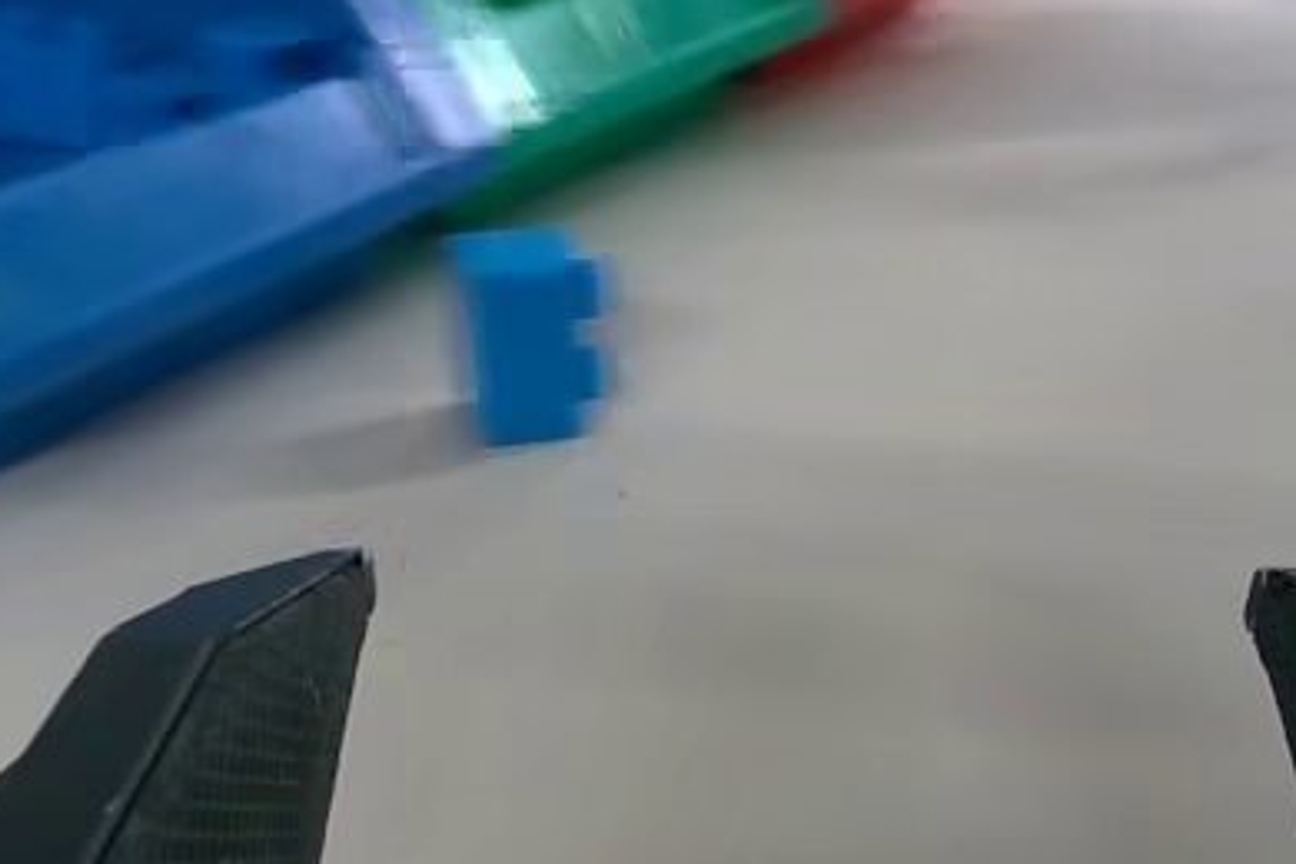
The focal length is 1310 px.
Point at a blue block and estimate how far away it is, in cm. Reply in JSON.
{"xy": [530, 330], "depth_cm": 21.0}
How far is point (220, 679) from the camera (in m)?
0.073
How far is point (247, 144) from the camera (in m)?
0.208
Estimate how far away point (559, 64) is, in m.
0.259
